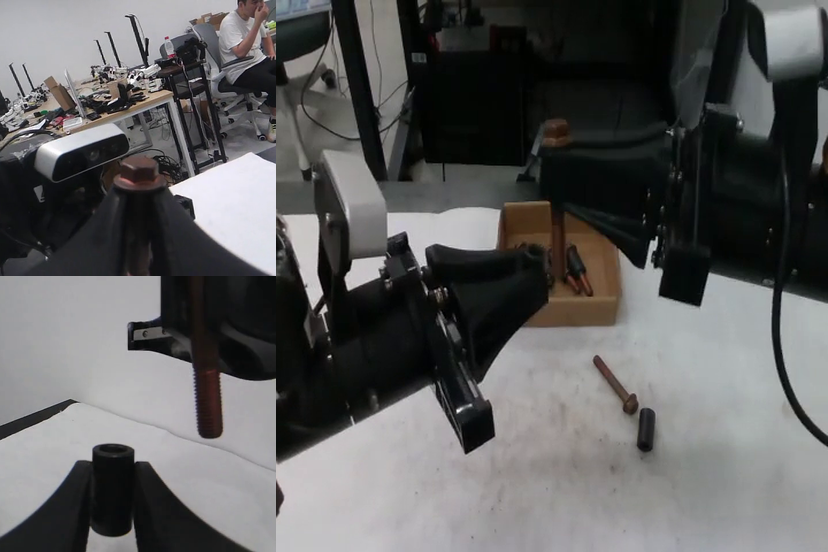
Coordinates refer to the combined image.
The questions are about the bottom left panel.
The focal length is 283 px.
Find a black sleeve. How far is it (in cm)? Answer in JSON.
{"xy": [113, 500], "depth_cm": 10.6}
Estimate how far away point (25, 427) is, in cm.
67.8
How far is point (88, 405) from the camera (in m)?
0.863
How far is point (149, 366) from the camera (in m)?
0.735
